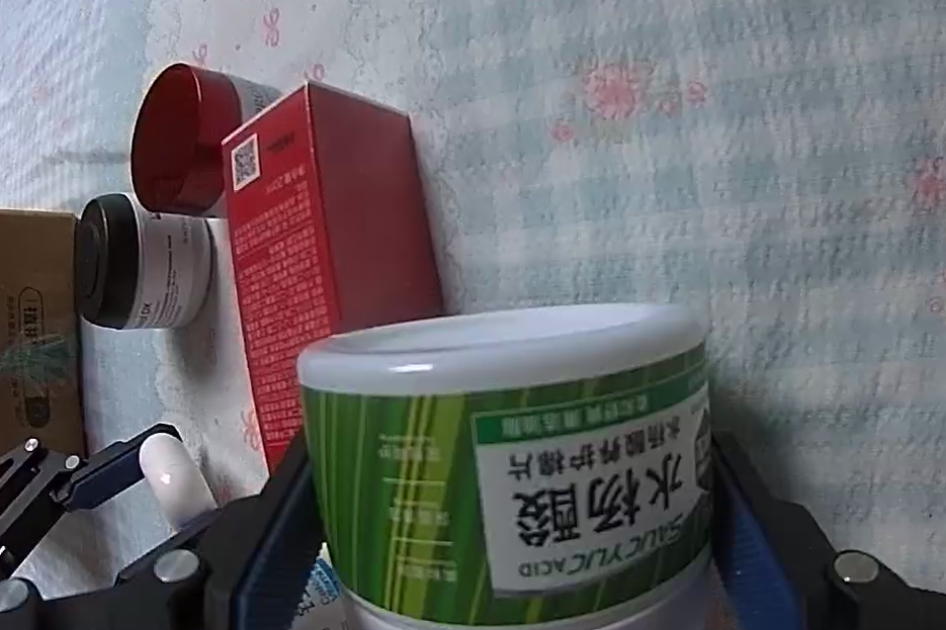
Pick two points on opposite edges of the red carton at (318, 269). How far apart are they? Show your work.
True size ≈ 5.1 cm
Opposite edges: (235, 284), (432, 250)
Size in the image = √((432 − 235)² + (284 − 250)²) = 200 px
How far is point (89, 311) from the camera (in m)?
0.193
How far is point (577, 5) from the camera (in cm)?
13.8
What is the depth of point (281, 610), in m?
0.079
